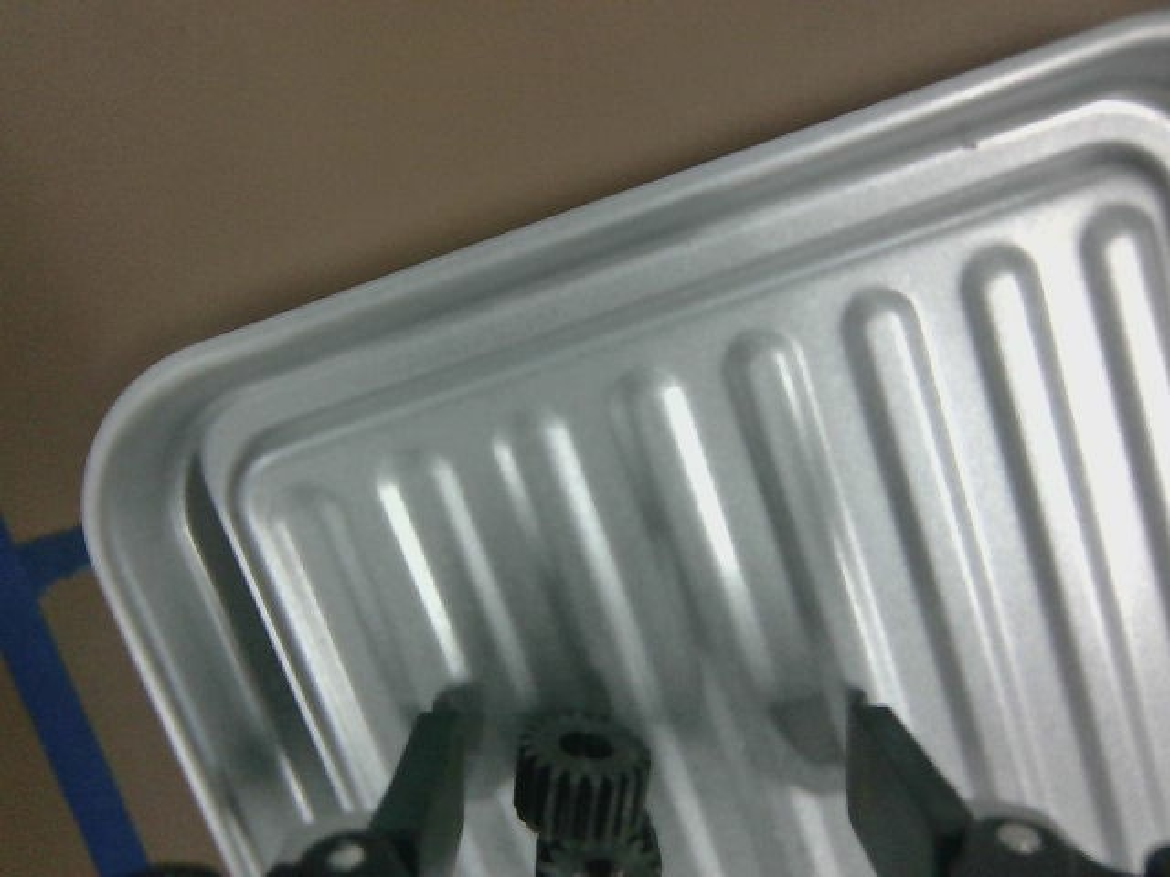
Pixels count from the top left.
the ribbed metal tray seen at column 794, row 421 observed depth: 14.1 centimeters
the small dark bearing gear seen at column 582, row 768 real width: 2.1 centimeters
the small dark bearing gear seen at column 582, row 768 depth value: 13.3 centimeters
